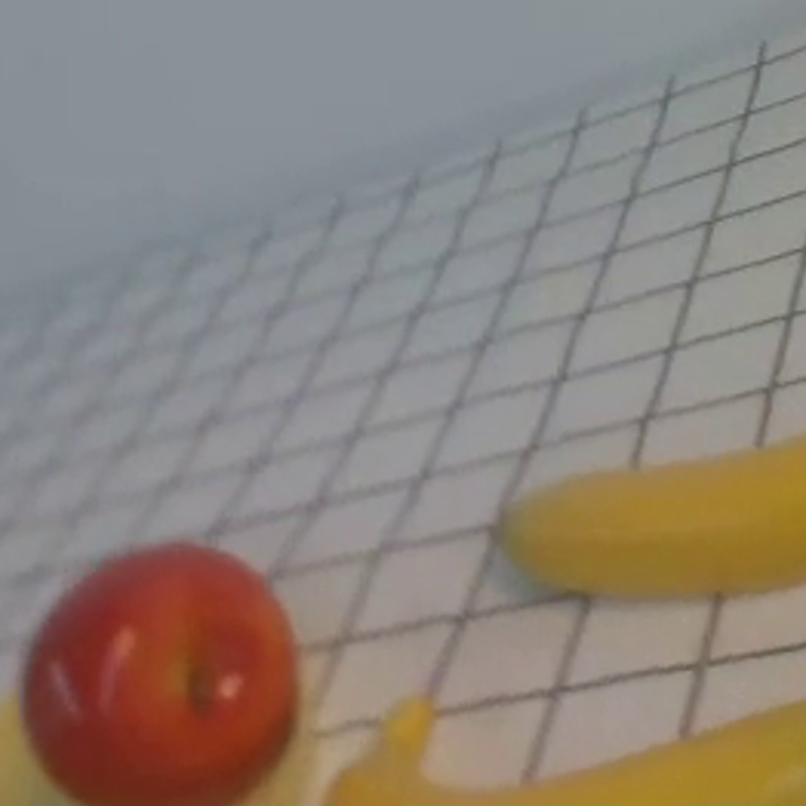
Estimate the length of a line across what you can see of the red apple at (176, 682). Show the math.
Actual size: about 7.9 cm
Edges: (23, 682), (296, 682)
Apparent size = 296 - 23 = 273 px
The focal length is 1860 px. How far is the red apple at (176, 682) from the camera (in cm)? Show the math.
Depth = focal length * actual size / apparent size = 1860 * 7.9 / 273 = 53.8 cm
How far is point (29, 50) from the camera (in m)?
0.957
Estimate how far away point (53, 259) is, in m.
1.028
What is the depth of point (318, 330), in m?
0.852
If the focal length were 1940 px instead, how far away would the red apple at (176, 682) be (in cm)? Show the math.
Depth = focal length * actual size / apparent size = 1940 * 7.9 / 273 = 56.1 cm
